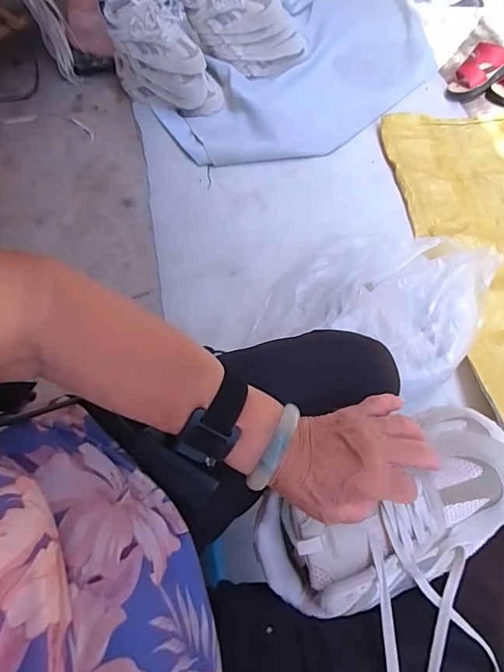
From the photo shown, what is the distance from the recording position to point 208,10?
3.194 feet

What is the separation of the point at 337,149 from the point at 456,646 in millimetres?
910

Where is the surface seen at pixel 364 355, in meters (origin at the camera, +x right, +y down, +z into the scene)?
(0.123, 0.019, 0.479)

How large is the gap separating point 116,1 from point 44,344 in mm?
984

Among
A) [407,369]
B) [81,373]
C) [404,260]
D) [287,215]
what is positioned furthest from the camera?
[287,215]

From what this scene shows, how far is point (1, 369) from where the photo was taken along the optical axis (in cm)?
28.4

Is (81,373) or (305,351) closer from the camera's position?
(81,373)

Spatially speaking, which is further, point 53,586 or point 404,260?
point 404,260

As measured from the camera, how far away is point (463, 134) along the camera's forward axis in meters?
0.971

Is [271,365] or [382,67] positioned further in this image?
[382,67]

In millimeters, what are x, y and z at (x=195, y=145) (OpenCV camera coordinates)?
(-131, -458, 1038)

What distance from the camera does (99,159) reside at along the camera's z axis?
3.484ft

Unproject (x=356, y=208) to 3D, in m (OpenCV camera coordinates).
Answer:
(0.223, -0.273, 0.907)

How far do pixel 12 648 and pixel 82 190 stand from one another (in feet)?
3.303

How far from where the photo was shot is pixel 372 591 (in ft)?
1.235

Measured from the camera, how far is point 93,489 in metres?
0.325

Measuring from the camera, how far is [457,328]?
69.2 cm

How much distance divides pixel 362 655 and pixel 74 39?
132.5cm

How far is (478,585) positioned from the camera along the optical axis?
16.63 inches

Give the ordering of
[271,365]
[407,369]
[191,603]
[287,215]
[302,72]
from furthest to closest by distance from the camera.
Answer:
[302,72]
[287,215]
[407,369]
[271,365]
[191,603]

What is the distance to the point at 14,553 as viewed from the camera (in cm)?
21.8

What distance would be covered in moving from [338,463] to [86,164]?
993mm

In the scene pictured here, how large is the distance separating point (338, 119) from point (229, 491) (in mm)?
906
